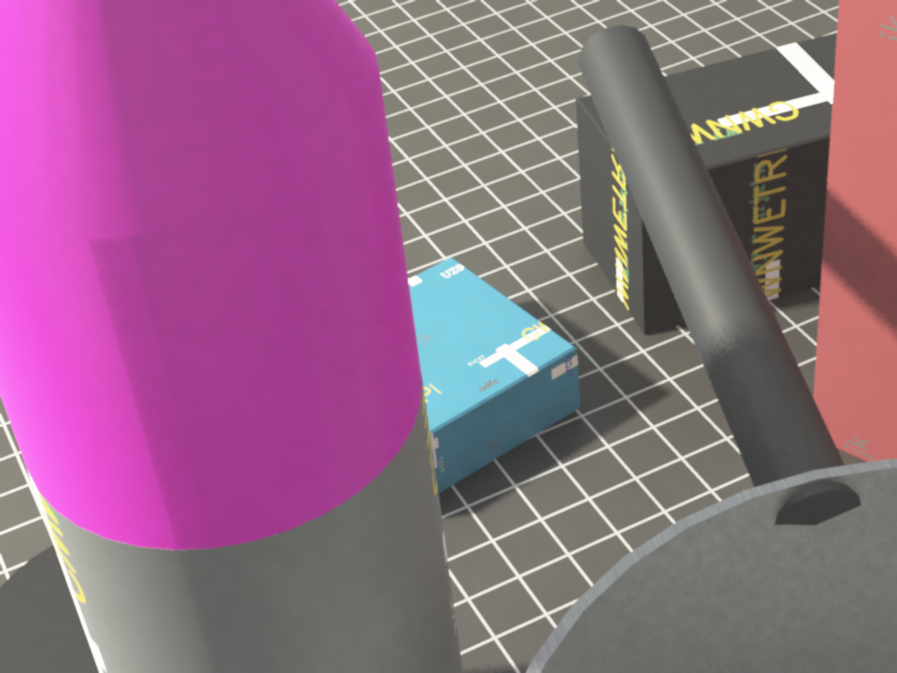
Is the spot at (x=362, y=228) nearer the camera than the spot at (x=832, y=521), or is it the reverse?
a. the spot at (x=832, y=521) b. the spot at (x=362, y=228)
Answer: b
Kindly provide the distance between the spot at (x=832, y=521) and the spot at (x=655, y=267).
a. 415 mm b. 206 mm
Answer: b
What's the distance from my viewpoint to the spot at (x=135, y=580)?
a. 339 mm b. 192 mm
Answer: a
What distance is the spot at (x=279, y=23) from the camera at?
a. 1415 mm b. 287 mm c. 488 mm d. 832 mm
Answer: b
